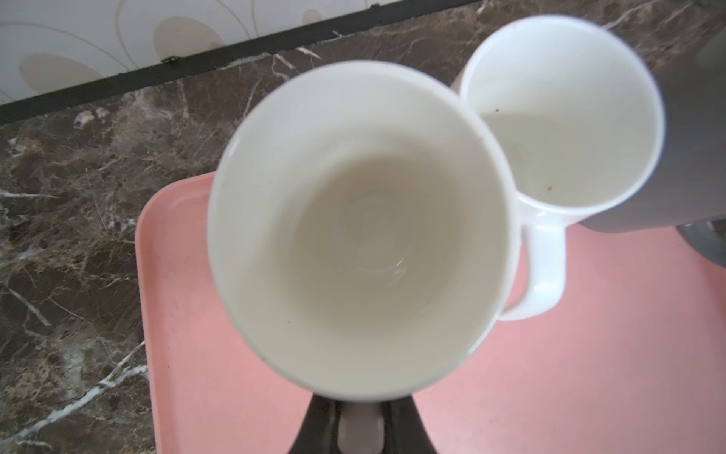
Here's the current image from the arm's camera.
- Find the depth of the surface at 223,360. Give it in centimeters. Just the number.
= 17.1
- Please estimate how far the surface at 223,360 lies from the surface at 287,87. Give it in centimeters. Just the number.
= 17.3
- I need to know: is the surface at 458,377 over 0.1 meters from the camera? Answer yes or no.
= yes
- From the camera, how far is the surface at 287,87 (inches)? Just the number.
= 2.7
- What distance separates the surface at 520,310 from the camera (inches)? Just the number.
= 4.6
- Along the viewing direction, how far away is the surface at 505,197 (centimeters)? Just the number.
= 6.0
